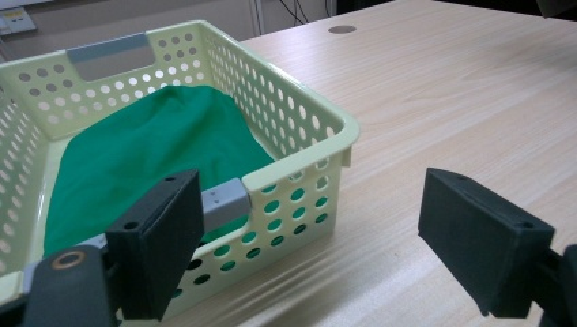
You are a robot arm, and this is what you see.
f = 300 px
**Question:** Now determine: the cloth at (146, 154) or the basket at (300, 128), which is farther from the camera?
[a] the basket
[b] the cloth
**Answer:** [b] the cloth

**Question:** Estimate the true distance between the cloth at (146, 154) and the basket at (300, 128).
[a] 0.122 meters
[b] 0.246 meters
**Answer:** [a] 0.122 meters

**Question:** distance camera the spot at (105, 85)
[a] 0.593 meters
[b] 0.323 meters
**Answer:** [b] 0.323 meters

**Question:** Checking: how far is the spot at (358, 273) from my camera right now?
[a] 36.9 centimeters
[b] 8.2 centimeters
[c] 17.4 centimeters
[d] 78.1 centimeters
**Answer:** [c] 17.4 centimeters

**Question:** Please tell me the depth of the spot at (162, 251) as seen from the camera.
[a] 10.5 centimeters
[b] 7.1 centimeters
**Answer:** [b] 7.1 centimeters

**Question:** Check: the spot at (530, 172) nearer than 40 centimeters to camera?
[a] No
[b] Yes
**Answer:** [b] Yes

